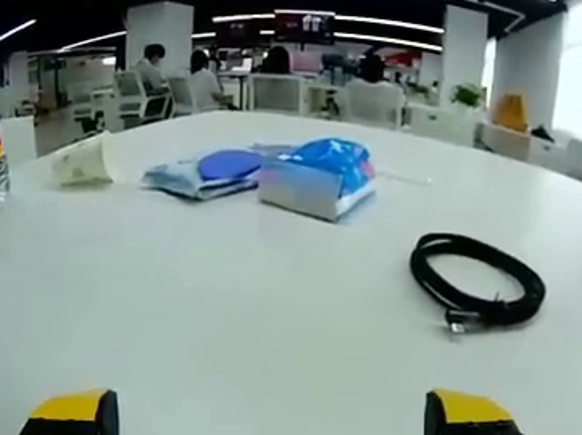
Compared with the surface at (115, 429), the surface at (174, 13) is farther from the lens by 485.9 centimetres.
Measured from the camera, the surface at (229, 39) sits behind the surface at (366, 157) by 467.1 centimetres.
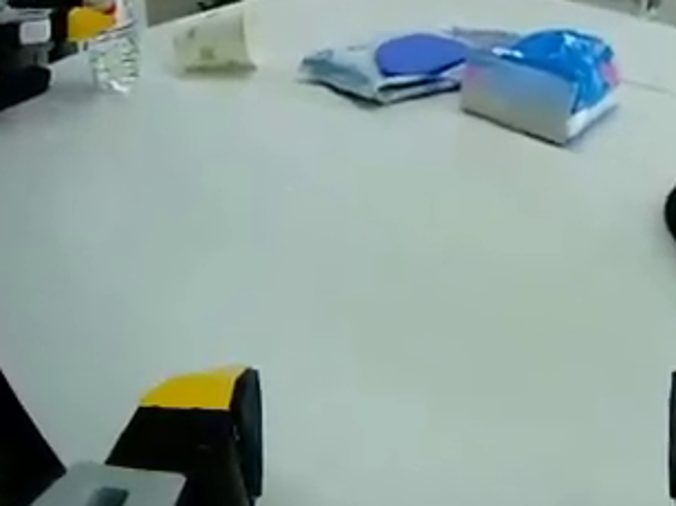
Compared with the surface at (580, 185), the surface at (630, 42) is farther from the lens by 32.7 centimetres.
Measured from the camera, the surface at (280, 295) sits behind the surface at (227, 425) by 12.5 centimetres.
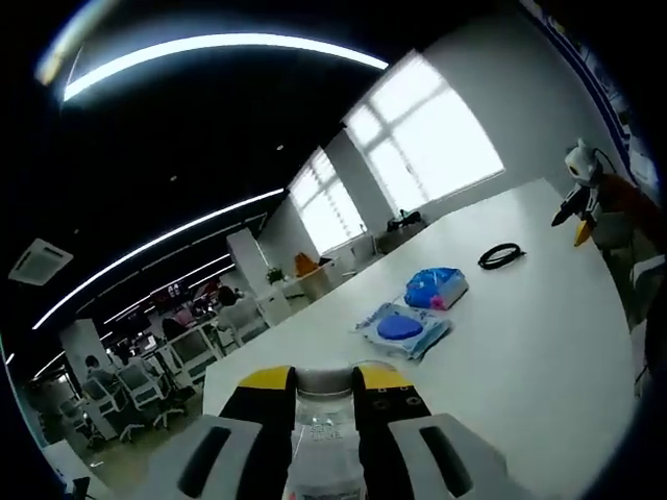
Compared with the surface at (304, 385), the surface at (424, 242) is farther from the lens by 119.0 centimetres.
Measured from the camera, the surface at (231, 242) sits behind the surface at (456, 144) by 344.8 centimetres.
